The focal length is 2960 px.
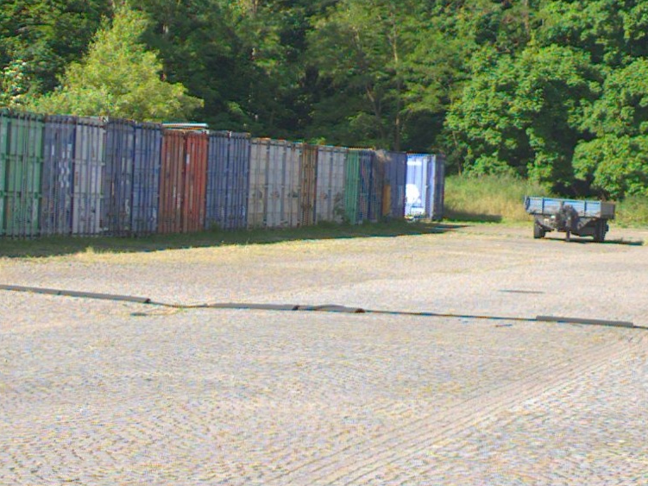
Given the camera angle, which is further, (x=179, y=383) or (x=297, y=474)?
(x=179, y=383)

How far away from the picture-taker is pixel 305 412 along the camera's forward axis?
20153mm

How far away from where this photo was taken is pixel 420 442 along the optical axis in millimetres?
18732

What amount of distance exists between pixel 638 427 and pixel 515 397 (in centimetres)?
279

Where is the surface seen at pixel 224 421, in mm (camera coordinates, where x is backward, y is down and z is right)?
(-18993, 1141, -636)

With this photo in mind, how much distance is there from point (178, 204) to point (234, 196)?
18.9 feet

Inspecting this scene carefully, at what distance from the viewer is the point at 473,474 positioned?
1636 centimetres

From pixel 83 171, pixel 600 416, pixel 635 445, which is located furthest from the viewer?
pixel 83 171

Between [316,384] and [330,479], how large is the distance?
260 inches

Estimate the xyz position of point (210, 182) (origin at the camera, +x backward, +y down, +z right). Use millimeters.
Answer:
(-71260, -1453, -2737)

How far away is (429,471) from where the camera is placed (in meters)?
16.6

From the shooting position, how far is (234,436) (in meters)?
18.0

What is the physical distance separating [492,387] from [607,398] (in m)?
1.11

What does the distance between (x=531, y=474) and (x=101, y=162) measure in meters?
45.6

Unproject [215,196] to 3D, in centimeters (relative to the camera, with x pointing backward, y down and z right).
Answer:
(-7208, -113, -265)

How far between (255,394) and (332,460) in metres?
4.48

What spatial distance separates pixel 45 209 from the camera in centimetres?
5757

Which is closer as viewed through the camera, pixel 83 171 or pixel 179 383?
pixel 179 383

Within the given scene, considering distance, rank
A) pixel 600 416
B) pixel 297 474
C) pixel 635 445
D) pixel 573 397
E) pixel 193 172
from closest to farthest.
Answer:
pixel 297 474 → pixel 635 445 → pixel 600 416 → pixel 573 397 → pixel 193 172

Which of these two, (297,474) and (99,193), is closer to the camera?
(297,474)

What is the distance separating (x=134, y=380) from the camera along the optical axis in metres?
21.9

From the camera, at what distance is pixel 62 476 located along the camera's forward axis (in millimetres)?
15201

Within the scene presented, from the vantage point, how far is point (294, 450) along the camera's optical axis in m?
17.4
